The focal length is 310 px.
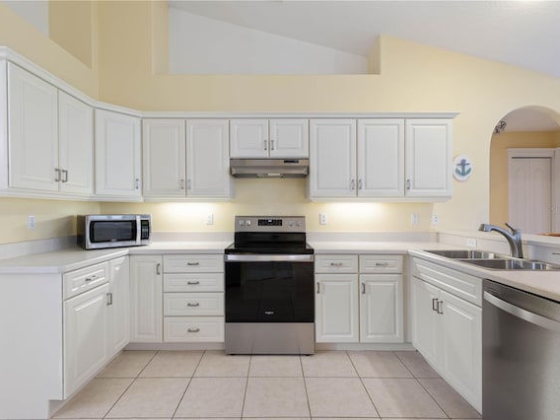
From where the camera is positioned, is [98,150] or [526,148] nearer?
[98,150]

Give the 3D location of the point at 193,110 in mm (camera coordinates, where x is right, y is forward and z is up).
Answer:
(-907, 3246, 1039)

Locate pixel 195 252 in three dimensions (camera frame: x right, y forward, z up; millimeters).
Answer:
(-745, 2729, -377)

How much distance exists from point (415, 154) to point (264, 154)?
56.7 inches

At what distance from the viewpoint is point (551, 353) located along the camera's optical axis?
1277 millimetres

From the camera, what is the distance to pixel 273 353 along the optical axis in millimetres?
2687

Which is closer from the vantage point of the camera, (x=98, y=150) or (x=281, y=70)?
(x=98, y=150)

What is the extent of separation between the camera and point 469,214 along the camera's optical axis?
132 inches

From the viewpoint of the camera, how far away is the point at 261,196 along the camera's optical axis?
3304mm

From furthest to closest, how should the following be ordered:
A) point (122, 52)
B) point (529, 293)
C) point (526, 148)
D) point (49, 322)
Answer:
point (526, 148) → point (122, 52) → point (49, 322) → point (529, 293)

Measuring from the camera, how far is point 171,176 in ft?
9.75

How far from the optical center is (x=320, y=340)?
2.73 meters

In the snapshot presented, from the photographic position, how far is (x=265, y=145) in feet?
9.79

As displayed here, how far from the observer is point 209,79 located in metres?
3.27

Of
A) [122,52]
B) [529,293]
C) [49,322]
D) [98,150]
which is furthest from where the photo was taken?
[122,52]

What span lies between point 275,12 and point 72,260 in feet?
9.70

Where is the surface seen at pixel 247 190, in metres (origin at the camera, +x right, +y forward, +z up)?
(-0.34, 3.30, 0.20)

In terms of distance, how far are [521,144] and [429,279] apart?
472 centimetres

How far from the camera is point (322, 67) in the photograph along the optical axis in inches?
141

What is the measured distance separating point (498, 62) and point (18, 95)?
421 centimetres

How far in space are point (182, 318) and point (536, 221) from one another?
597 centimetres

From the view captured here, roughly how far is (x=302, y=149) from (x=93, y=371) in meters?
2.44

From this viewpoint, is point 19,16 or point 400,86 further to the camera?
point 400,86
